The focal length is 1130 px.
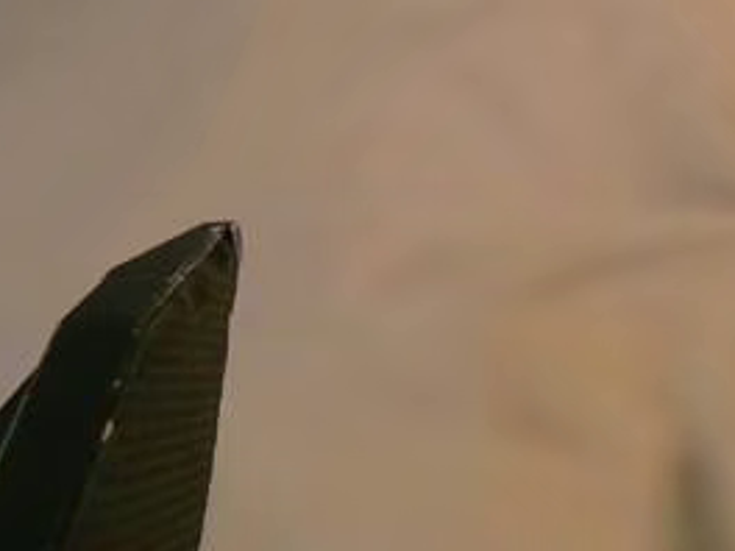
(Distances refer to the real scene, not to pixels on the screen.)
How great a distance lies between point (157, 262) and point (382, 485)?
8.7cm

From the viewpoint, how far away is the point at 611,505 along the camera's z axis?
0.576 ft

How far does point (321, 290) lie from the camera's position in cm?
20.4

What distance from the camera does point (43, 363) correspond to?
8.9 centimetres

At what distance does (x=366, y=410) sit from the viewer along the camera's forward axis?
0.189 meters

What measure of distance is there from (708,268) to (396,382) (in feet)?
0.190

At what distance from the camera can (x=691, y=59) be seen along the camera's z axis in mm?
218

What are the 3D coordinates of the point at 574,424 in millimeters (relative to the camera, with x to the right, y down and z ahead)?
(33, 23, 183)

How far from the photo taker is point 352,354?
0.196 metres

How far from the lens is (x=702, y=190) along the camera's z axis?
204mm

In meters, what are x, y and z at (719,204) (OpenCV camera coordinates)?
(0.064, -0.013, 0.203)

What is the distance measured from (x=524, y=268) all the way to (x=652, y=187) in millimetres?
29

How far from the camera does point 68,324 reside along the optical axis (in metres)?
0.092

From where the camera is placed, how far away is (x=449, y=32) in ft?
0.758

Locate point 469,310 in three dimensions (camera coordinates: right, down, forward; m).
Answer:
(0.017, 0.006, 0.196)
